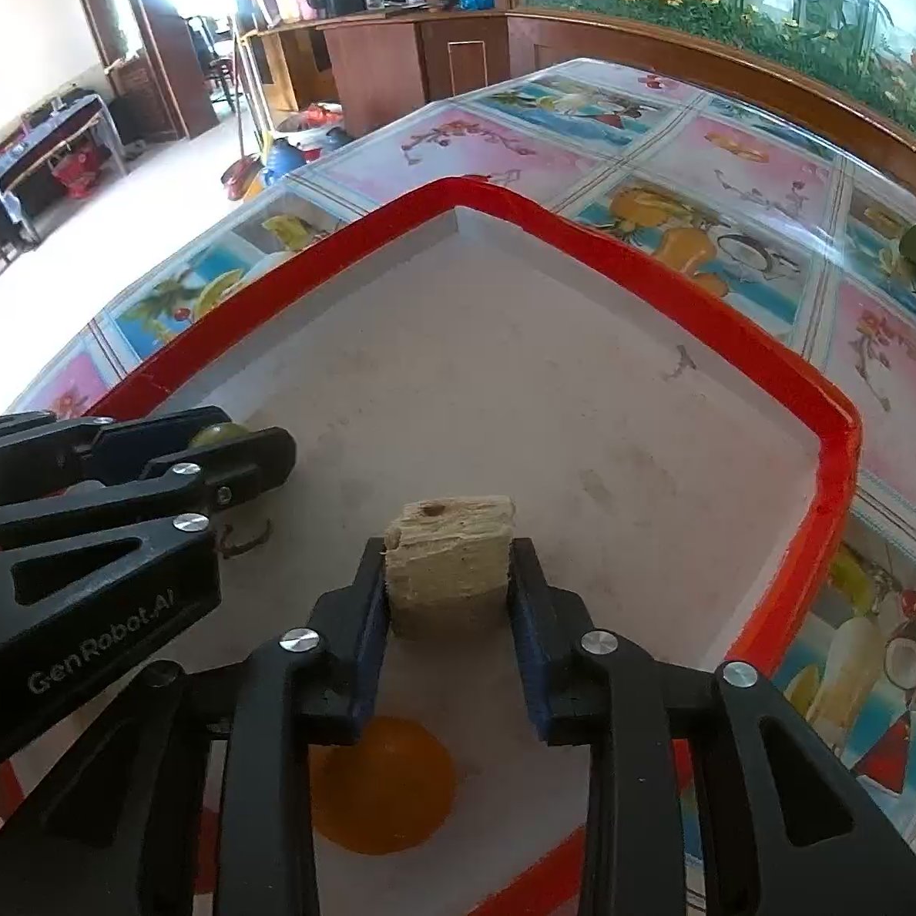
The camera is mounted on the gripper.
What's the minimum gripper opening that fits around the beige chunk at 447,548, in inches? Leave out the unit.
1.0
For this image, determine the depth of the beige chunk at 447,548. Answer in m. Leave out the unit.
0.098
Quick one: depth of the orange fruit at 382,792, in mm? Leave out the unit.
76
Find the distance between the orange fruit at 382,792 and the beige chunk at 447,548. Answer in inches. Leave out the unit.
2.2
